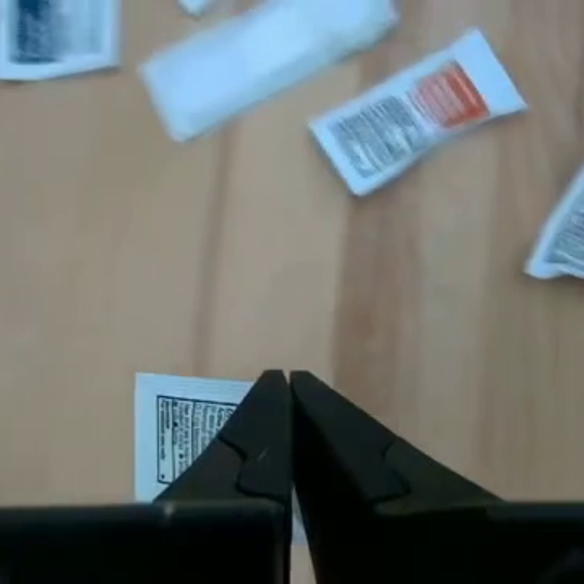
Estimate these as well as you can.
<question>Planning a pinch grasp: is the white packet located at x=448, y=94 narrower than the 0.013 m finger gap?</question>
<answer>no</answer>
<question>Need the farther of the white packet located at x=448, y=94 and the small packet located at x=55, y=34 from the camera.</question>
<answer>small packet</answer>
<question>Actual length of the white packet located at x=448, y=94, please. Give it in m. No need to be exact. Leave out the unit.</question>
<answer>0.06</answer>
